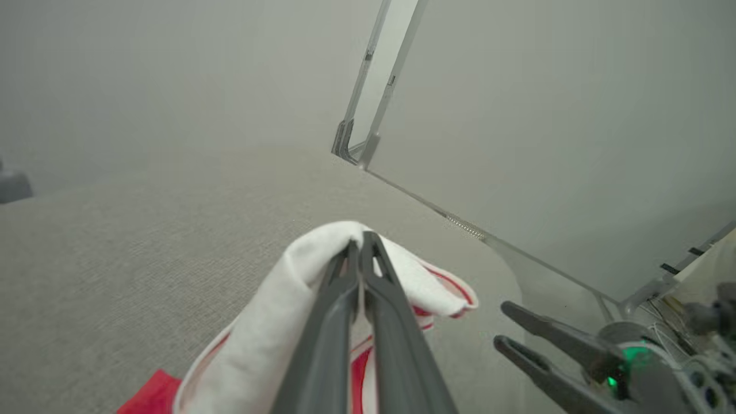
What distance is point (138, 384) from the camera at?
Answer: Around 13.6 centimeters.
